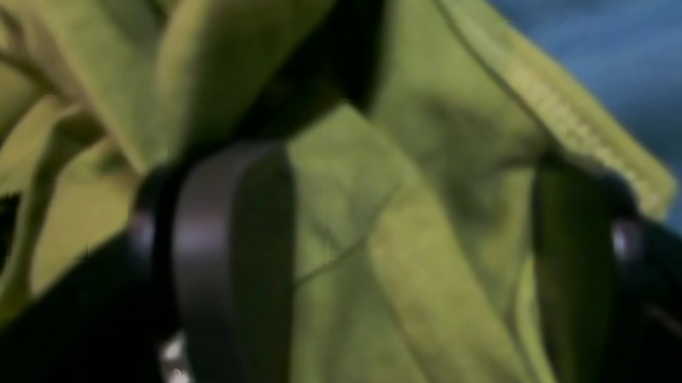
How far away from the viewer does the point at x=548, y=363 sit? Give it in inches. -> It's 3.7 in away.
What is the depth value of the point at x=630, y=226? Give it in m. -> About 0.082 m.
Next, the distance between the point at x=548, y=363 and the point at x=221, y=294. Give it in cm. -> Just about 4.7 cm.
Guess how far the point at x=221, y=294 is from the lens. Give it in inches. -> 3.4 in.
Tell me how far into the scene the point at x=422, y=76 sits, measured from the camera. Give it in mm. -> About 111 mm from the camera.
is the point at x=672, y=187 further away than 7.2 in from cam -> No
